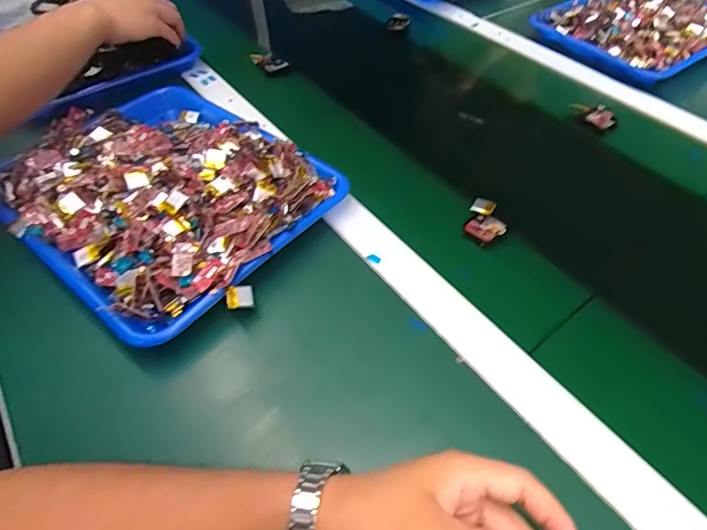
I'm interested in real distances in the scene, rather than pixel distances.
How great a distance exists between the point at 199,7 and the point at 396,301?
43.58 inches

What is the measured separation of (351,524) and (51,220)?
15.38 inches

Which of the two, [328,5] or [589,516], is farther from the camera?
[328,5]

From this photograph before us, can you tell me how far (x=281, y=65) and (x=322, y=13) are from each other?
21.50 inches

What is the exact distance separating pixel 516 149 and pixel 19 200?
3.320 feet

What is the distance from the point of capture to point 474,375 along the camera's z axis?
0.390m

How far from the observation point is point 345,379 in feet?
1.307

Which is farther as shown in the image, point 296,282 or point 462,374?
point 296,282

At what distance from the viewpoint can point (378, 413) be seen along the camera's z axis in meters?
0.378

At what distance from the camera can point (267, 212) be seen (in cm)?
45.6

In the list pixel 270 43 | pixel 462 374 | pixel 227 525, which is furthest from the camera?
pixel 270 43

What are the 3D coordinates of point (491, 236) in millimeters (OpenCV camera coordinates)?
(136, -28, 466)

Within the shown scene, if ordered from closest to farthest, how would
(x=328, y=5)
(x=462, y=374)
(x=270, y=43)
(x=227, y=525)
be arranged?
(x=227, y=525), (x=462, y=374), (x=328, y=5), (x=270, y=43)

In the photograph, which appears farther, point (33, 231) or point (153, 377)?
point (33, 231)

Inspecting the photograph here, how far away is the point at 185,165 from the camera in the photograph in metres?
0.497

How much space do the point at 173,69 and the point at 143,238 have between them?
32.9 centimetres

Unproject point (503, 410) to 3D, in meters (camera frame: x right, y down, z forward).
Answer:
(0.115, 0.109, 0.370)

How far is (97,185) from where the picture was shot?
49.3cm

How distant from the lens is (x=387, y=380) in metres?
0.392

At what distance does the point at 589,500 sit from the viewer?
329mm

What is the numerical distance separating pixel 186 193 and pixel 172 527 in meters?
0.280

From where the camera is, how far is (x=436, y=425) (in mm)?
370

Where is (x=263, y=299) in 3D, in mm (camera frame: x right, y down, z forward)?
(-76, 29, 443)
